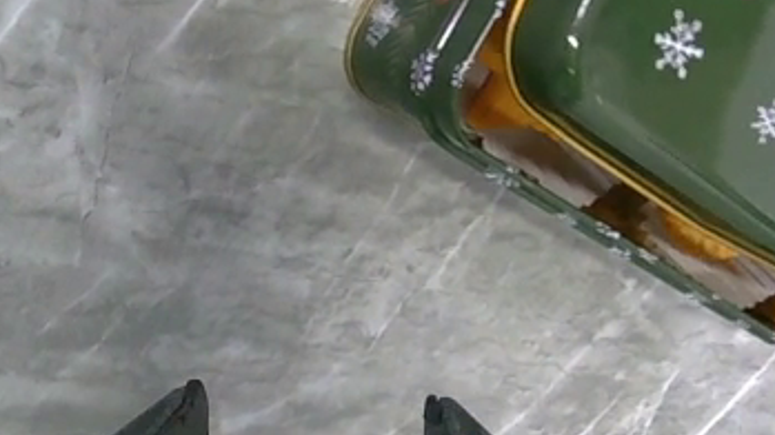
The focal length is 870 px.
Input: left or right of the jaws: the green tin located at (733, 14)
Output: right
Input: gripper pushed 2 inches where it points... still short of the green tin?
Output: yes
